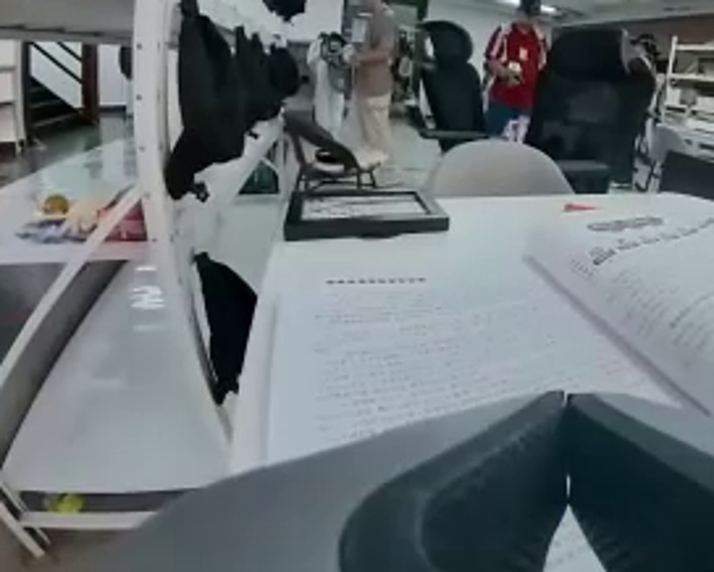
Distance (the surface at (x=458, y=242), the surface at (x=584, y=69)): 1049 millimetres
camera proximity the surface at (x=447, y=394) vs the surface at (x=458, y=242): the surface at (x=447, y=394)
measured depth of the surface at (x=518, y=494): 84 millimetres
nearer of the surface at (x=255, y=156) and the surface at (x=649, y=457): the surface at (x=649, y=457)
